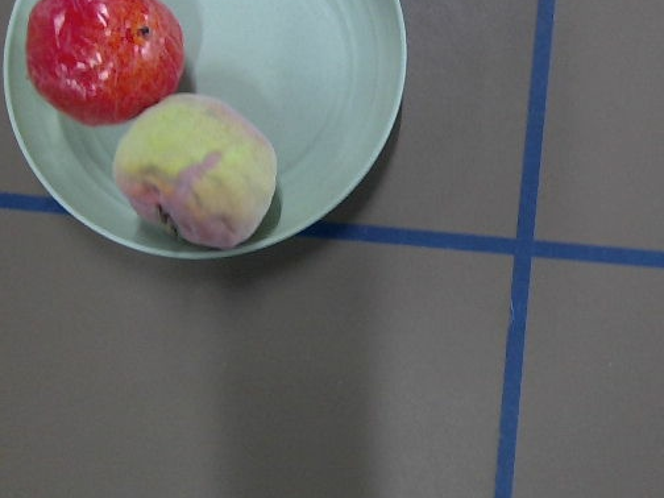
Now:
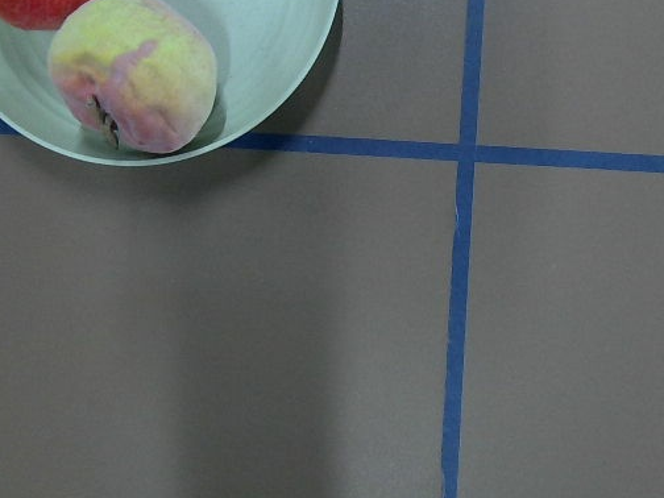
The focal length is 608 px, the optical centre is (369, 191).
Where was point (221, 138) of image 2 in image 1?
[278, 233]
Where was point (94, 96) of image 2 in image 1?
[158, 204]
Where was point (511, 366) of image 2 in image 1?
[564, 468]
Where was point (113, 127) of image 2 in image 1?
[175, 229]
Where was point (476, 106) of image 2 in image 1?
[534, 200]
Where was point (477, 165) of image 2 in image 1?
[534, 260]
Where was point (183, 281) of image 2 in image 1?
[237, 367]
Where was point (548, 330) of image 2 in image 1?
[603, 432]
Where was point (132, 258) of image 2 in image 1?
[187, 343]
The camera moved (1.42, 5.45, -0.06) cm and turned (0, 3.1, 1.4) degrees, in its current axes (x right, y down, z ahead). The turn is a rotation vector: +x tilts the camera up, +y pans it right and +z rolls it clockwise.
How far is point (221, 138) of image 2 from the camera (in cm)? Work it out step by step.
Match in image 1: (278, 233)
Lens distortion: small
Without the rotation = (278, 233) rotated by (0, -3.1, -1.4) degrees = (245, 236)
Shift in y = 236 - 138 = 98 px
Pixels from centre = 236 - 191 = 45 px
Depth = (focal length * move down - pixels from centre * move ahead) / shift = (608 * 5.45 - 45 * (-0.06)) / 98 = (3313.6 - (-2.7)) / 98 = 3316.3 / 98 = 33.8 cm
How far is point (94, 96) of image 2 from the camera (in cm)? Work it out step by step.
Match in image 1: (158, 204)
Lens distortion: small
Without the rotation = (158, 204) rotated by (0, -3.1, -1.4) degrees = (121, 210)
Shift in y = 210 - 96 = 114 px
Pixels from centre = 210 - 191 = 19 px
Depth = (focal length * move down - pixels from centre * move ahead) / shift = (608 * 5.45 - 19 * (-0.06)) / 114 = (3313.6 - (-1.14)) / 114 = 3314.74 / 114 = 29.1 cm
